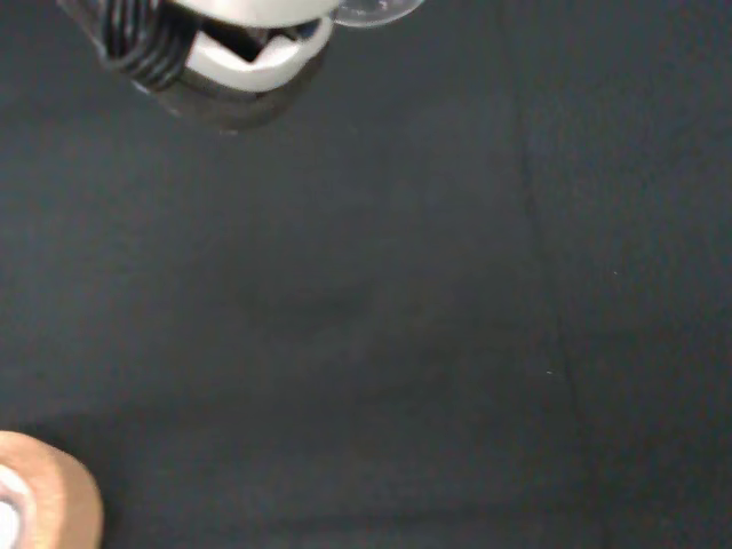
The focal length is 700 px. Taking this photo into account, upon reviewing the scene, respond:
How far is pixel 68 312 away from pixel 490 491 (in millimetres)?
231

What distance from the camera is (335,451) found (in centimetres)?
30.5

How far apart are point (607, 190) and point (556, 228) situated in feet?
0.108

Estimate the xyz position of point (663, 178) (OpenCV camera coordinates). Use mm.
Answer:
(143, -47, 342)

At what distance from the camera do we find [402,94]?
1.308 feet

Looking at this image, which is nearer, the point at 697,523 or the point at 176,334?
the point at 697,523

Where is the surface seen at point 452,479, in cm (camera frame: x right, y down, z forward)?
(3.4, 8.5, 29.0)

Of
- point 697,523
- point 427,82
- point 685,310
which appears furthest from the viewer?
point 427,82

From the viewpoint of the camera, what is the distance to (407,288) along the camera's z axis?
33.7 cm

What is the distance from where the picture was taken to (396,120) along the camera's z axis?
0.390m

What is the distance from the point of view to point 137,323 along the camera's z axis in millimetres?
355

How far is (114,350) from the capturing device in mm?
349

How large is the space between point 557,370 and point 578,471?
4.4 centimetres

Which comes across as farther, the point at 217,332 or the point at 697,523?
the point at 217,332

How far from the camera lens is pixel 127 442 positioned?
32.4 cm

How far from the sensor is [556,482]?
0.283 metres

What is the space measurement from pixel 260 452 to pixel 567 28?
28.7 centimetres

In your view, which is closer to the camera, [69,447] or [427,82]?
[69,447]

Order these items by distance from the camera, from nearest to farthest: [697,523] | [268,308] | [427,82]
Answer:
[697,523] → [268,308] → [427,82]

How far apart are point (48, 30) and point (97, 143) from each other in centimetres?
12.2

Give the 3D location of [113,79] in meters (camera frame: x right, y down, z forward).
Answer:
(-0.161, -0.124, 0.444)

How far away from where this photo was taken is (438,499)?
287 mm

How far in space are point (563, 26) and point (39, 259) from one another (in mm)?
320
